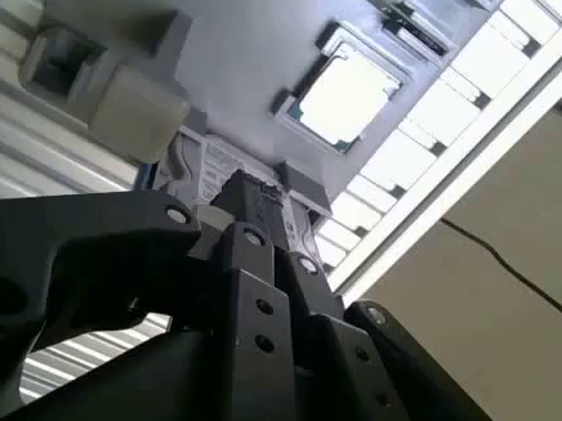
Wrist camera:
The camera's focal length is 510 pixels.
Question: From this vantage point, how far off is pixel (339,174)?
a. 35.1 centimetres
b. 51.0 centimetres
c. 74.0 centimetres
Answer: a. 35.1 centimetres

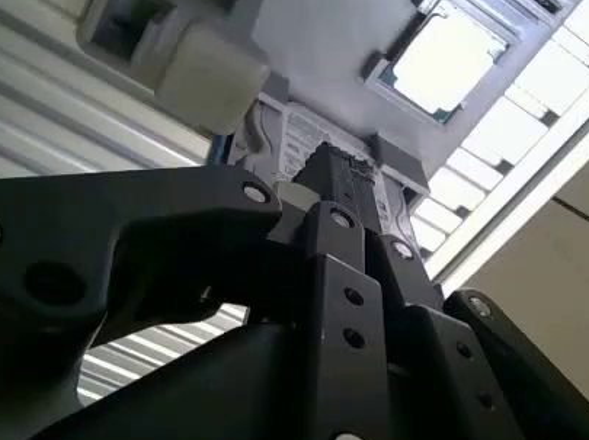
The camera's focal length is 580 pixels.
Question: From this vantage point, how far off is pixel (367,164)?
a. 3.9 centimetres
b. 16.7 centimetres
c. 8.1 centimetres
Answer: b. 16.7 centimetres

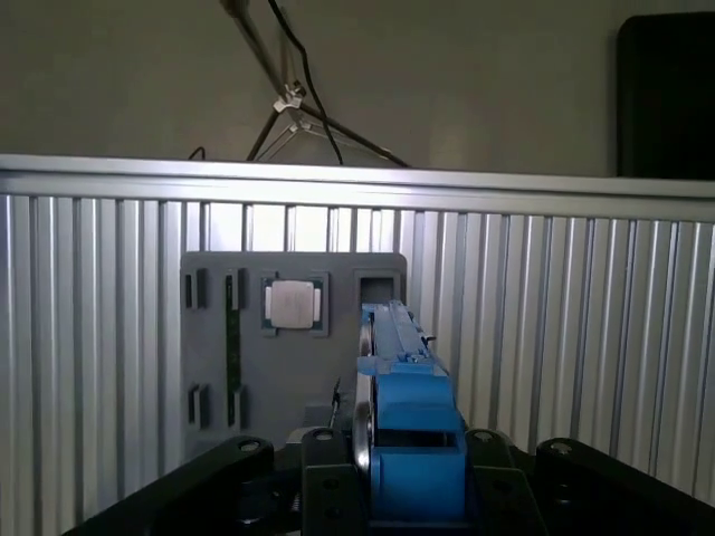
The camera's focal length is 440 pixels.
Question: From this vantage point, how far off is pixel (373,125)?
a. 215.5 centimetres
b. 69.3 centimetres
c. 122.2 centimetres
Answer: c. 122.2 centimetres

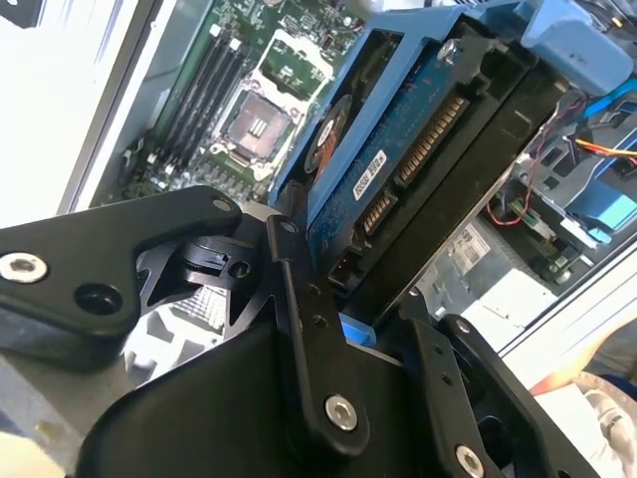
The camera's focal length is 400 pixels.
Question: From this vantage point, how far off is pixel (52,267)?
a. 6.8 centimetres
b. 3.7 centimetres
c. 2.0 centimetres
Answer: a. 6.8 centimetres

